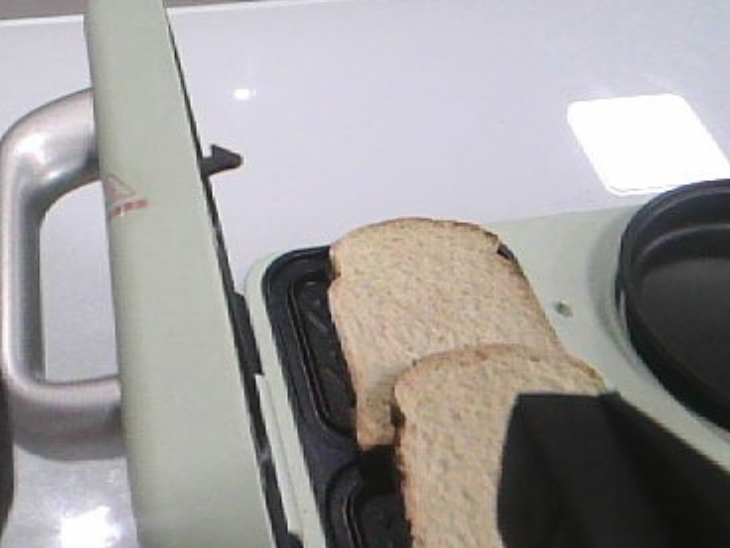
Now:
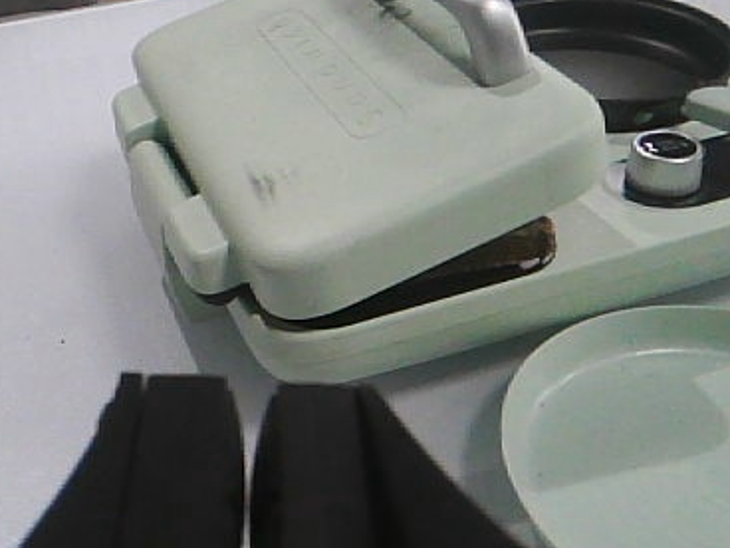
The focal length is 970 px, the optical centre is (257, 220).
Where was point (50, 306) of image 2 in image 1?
[118, 512]
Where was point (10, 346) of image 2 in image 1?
out of view
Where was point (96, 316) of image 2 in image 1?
hidden
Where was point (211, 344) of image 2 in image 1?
out of view
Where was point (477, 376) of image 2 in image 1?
out of view
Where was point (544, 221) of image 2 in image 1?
out of view
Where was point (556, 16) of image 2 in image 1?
out of view
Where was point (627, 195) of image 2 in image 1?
out of view
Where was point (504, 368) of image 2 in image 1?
out of view
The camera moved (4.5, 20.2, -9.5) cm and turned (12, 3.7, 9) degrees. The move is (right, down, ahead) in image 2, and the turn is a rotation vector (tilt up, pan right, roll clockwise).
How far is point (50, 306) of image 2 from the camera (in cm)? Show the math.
In image 1: (118, 512)
Lens distortion: small
With the camera's turn undone = (118, 512) rotated by (-12, -3.7, -9) degrees = (107, 782)
Parallax in y = 782 - 306 = 476 px
Pixels from centre = 782 - 220 = 562 px
Depth = (focal length · move down - pixels from centre · move ahead) / parallax = (970 · 20.2 - 562 · (-9.5)) / 476 = (19594 - (-5339)) / 476 = 24933 / 476 = 52.4 cm
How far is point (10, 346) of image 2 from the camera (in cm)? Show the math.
In image 1: out of view, so can't triangulate
Estimated depth ≈ 50.1 cm
